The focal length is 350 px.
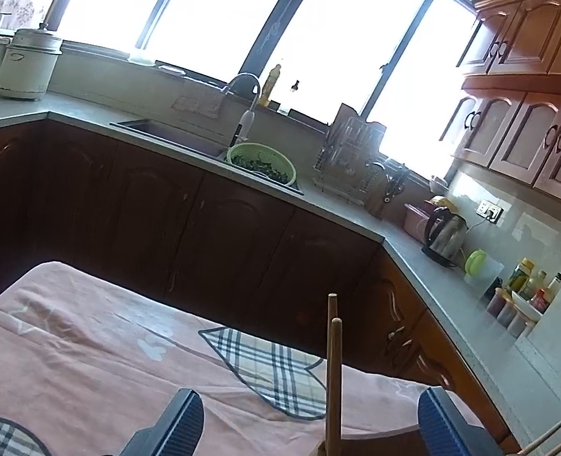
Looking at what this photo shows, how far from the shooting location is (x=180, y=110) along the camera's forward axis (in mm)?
1708

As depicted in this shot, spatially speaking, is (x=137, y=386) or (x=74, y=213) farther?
(x=74, y=213)

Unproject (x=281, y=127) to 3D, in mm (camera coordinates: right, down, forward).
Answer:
(0, -519, 1773)

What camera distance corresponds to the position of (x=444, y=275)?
52.20 inches

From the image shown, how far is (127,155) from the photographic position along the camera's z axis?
3.980ft

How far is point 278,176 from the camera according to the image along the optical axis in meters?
1.574

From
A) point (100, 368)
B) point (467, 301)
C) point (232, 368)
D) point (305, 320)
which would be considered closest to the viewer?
point (100, 368)

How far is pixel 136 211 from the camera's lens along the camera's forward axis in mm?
1276

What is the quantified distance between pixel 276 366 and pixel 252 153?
1263 mm

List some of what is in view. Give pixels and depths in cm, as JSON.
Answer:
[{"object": "kettle", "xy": [447, 236], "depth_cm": 154.9}, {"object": "cloth", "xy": [75, 366], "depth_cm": 28.3}]

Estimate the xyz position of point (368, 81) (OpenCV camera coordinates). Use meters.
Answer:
(0.437, -0.791, 1.726)

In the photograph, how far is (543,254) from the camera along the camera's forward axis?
1187 mm

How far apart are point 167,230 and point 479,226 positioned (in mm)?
1446

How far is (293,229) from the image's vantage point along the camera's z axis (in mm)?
1345

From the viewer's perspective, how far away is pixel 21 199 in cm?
119.9

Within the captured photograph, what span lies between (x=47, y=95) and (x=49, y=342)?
1751mm

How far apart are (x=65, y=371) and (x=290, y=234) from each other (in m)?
1.113

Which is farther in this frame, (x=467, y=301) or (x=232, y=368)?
(x=467, y=301)
